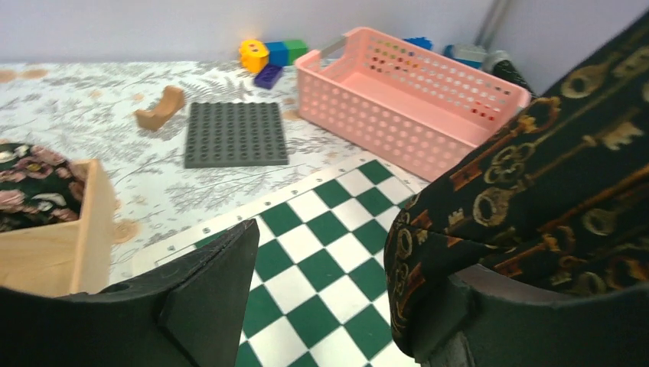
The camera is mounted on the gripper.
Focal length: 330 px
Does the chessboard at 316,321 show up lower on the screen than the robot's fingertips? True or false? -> True.
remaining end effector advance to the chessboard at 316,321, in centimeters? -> About 1.5 cm, forward only.
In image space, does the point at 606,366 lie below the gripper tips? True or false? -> True.
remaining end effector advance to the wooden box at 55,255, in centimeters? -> About 5.4 cm, forward only.
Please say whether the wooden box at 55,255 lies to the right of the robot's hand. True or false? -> false
